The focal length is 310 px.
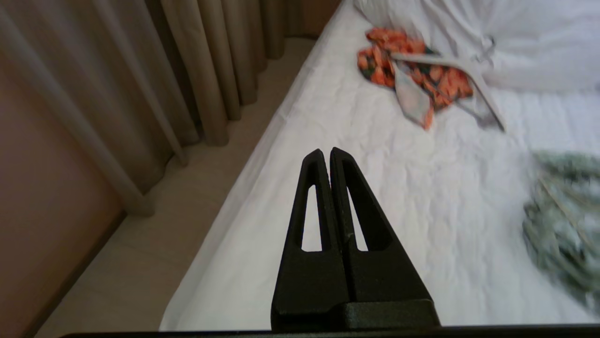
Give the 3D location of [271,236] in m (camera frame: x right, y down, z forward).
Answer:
(-0.060, 0.141, 0.681)

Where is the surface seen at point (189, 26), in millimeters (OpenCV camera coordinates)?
(-365, -494, 1015)

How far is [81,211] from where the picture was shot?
1.203 metres

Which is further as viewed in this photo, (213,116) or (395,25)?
(213,116)

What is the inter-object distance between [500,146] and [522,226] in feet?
0.905

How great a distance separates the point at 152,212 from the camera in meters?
1.449

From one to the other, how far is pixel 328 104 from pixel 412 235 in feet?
1.582

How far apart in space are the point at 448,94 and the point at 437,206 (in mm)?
443

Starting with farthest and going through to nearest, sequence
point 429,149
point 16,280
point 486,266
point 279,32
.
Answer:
point 279,32 → point 16,280 → point 429,149 → point 486,266

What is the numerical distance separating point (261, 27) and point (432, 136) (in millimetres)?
1391

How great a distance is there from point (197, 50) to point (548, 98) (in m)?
1.200

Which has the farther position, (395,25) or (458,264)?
(395,25)

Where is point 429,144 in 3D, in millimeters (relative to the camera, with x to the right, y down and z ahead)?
(374, -83, 858)

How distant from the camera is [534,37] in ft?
2.911

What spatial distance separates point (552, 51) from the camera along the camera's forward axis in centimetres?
87.9

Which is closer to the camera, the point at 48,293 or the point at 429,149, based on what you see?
the point at 429,149

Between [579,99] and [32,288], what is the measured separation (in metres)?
1.973

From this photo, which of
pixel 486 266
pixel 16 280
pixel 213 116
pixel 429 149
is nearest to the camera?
pixel 486 266

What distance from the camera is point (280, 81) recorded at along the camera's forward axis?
2.206 metres

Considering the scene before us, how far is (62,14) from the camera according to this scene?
73.5 cm

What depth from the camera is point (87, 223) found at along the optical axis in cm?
124.6

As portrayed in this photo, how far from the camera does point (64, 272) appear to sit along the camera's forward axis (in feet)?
3.942

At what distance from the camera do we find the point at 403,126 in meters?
0.899
